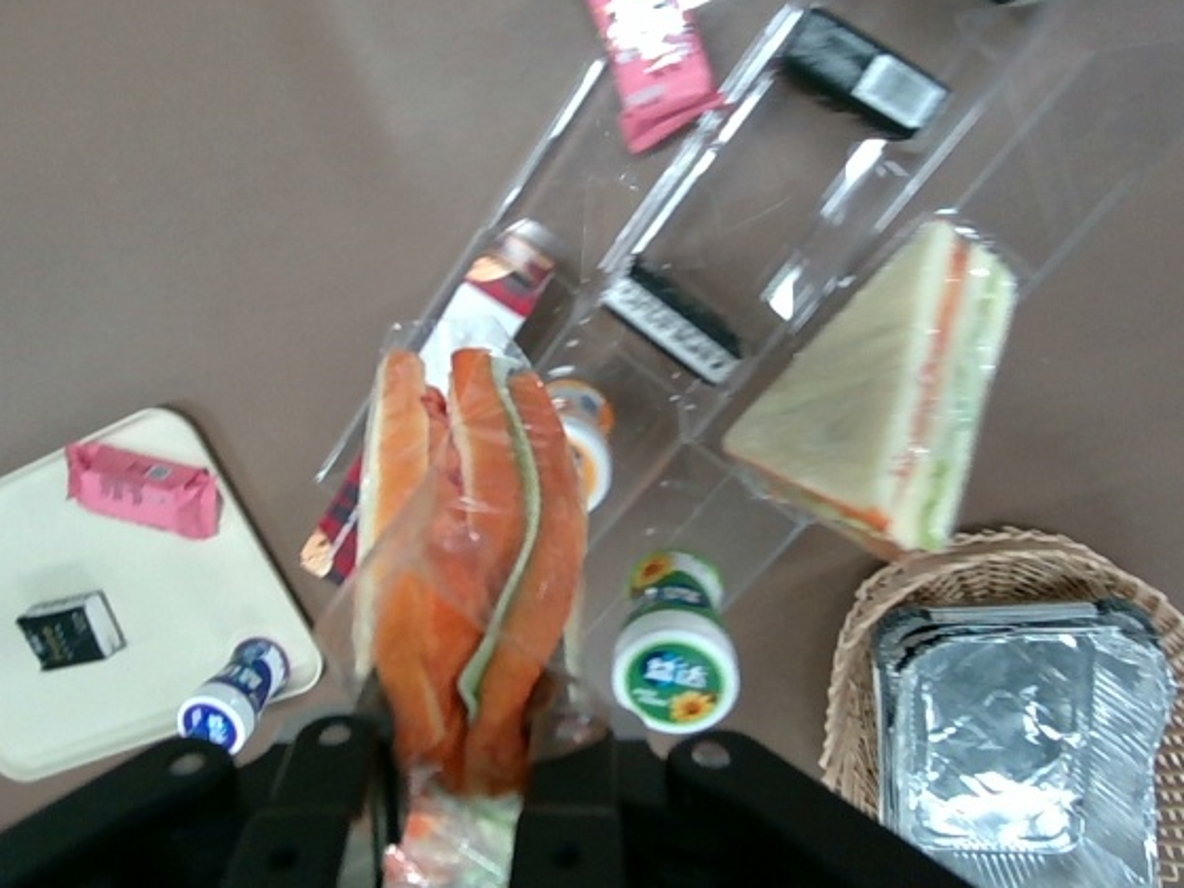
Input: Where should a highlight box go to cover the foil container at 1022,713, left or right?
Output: right
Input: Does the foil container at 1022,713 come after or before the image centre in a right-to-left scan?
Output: before
